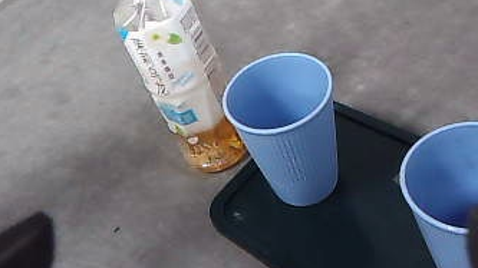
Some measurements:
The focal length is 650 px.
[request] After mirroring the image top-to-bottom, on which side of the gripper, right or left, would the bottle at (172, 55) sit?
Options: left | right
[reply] left
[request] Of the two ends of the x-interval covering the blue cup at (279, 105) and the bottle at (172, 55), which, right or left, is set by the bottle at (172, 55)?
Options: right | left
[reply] left
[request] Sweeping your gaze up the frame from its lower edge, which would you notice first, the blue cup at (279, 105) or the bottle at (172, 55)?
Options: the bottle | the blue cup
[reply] the blue cup
